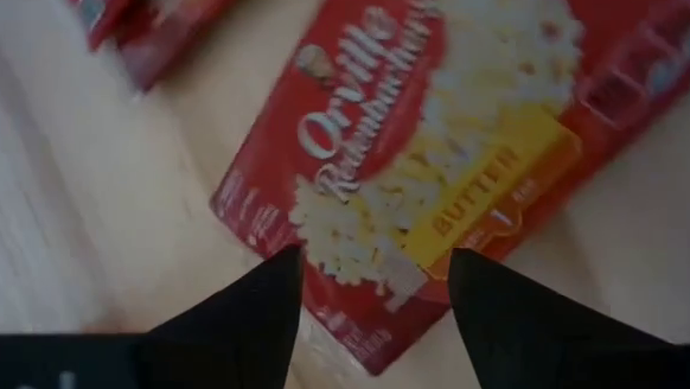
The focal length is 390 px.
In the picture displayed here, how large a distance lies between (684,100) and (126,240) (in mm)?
259

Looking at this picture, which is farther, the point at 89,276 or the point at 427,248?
the point at 89,276

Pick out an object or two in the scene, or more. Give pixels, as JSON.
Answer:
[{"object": "flat glossy red packet", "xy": [441, 160]}]

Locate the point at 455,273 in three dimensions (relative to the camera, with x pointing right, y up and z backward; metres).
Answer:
(0.029, -0.021, -0.100)

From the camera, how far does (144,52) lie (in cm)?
16.5

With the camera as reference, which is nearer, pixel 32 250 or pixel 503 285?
pixel 503 285

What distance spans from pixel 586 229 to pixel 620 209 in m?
0.01

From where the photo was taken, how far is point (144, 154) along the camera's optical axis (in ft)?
0.67

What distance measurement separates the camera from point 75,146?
0.755 feet

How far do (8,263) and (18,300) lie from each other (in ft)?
0.10

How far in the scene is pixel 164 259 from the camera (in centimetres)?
21.4

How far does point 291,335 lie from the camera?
0.296 ft

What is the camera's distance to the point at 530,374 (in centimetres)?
6.8

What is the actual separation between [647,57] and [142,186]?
0.22 metres

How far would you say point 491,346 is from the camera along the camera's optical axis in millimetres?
82

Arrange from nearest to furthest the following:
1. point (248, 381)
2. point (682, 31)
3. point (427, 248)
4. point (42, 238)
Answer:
point (248, 381)
point (682, 31)
point (427, 248)
point (42, 238)

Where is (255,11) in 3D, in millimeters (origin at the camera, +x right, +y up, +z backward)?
(-37, 76, -159)

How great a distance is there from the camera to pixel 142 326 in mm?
235
